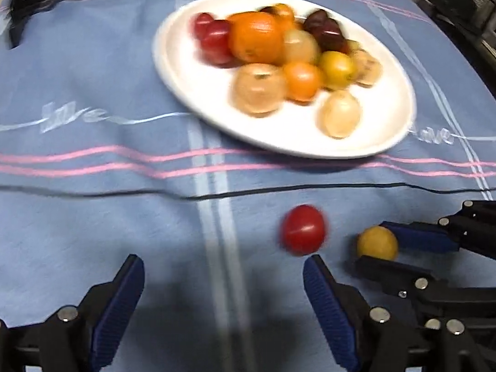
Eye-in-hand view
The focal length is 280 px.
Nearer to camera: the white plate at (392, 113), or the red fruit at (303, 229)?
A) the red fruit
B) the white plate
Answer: A
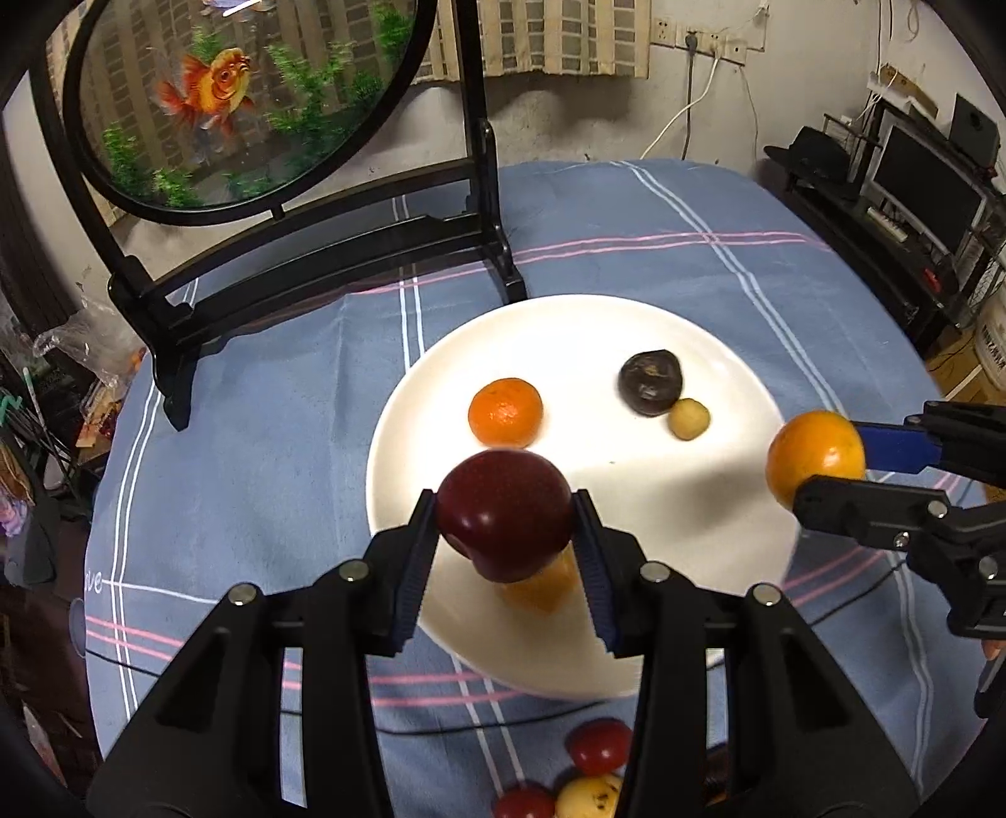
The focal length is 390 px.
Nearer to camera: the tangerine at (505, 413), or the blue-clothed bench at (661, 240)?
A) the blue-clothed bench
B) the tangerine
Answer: B
